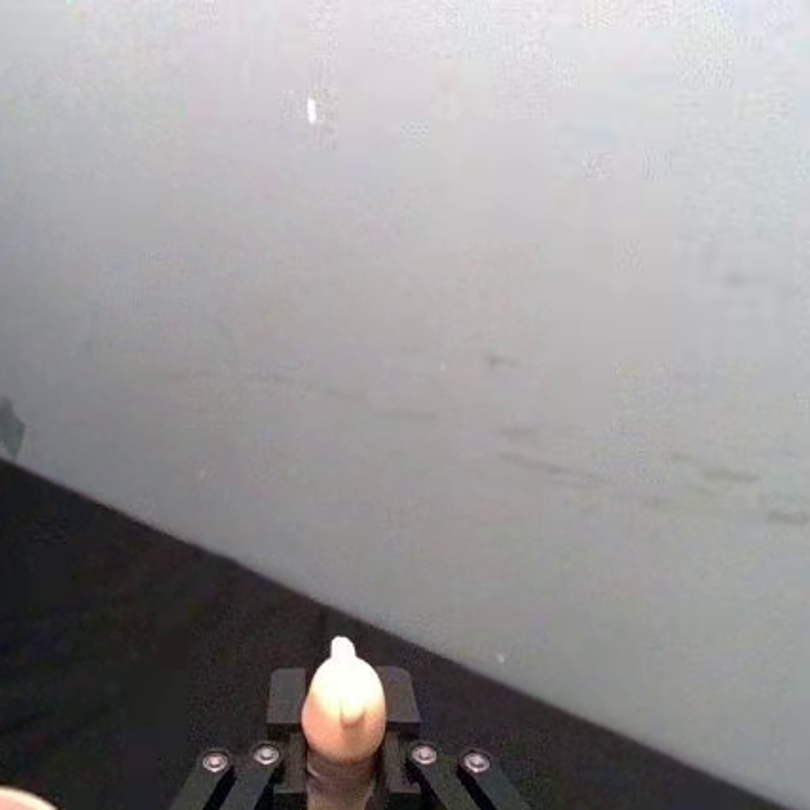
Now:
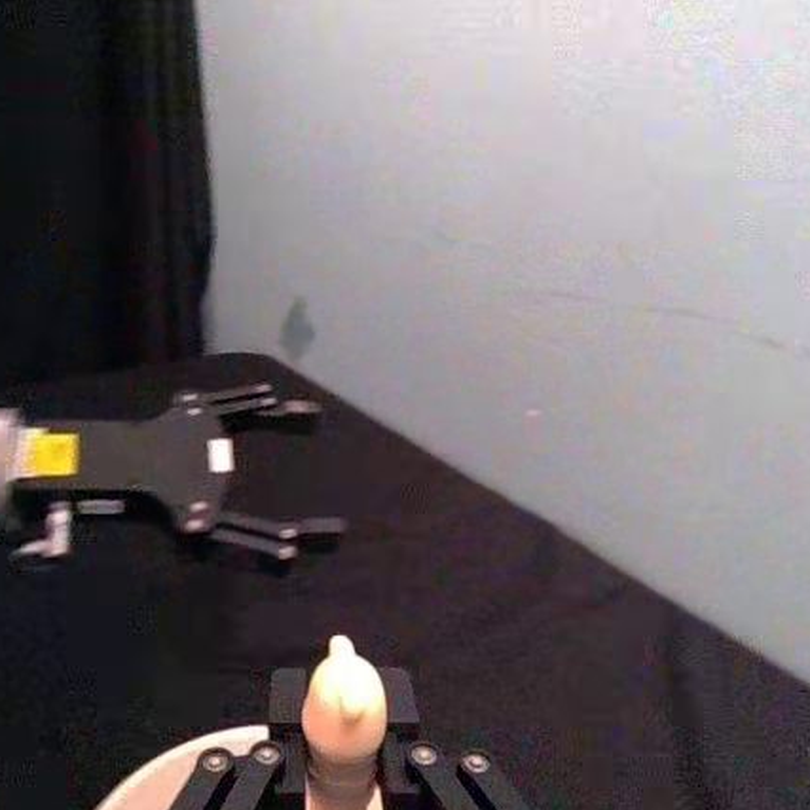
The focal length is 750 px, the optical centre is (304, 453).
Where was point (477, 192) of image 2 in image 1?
[118, 295]
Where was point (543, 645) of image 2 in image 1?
[214, 668]
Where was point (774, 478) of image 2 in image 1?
[361, 496]
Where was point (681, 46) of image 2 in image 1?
[223, 180]
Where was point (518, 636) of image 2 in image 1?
[195, 665]
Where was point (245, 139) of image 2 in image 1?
out of view
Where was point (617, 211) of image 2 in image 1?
[215, 304]
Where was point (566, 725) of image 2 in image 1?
[225, 729]
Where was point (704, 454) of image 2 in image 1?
[316, 485]
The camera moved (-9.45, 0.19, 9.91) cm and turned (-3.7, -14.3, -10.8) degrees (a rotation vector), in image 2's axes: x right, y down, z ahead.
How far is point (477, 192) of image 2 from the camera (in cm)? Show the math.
Same point in image 1: (118, 295)
Lens distortion: small
With the camera's turn undone = (118, 295) rotated by (3.7, 14.3, 10.8) degrees = (343, 234)
Disparity in x = 343 − 477 = -134 px
Pixels from centre = 343 − 304 = 39 px
Depth = (focal length × move right − pixels from centre × move ahead) / disparity = (750 × (-9.45) − 39 × 9.91) / (-134) = (-7087.5 − 386.49) / (-134) = -7473.99 / (-134) = 55.8 cm
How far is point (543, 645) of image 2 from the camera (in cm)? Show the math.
Same point in image 1: (214, 668)
Lens distortion: small
With the camera's turn undone = (214, 668) rotated by (3.7, 14.3, 10.8) degrees = (367, 613)
Disparity in x = 367 − 543 = -176 px
Pixels from centre = 367 − 304 = 63 px
Depth = (focal length × move right − pixels from centre × move ahead) / disparity = (750 × (-9.45) − 63 × 9.91) / (-176) = (-7087.5 − 624.33) / (-176) = -7711.83 / (-176) = 43.8 cm
